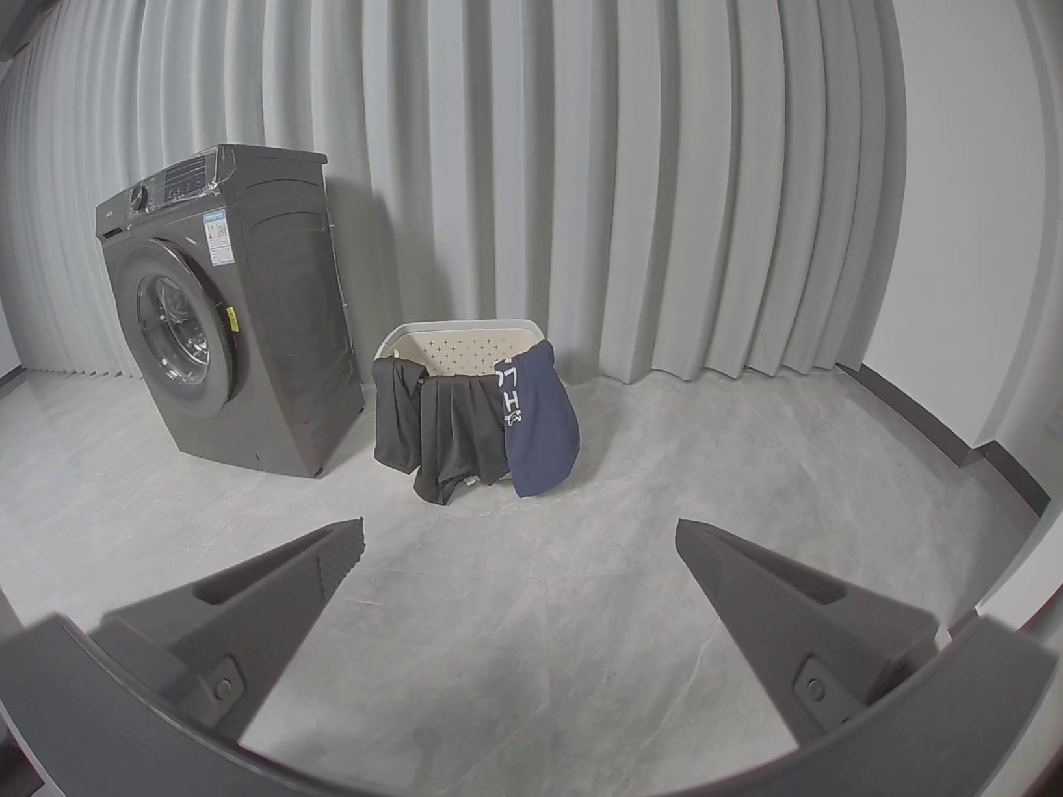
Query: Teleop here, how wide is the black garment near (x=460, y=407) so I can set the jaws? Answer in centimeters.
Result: About 17.7 cm
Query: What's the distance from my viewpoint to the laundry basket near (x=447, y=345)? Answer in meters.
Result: About 0.927 m
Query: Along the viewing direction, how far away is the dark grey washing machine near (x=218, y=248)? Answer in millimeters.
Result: About 536 mm
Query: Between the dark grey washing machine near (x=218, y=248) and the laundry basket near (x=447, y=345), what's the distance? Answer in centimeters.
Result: About 60.4 cm
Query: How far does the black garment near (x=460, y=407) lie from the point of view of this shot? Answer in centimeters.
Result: About 69.6 cm
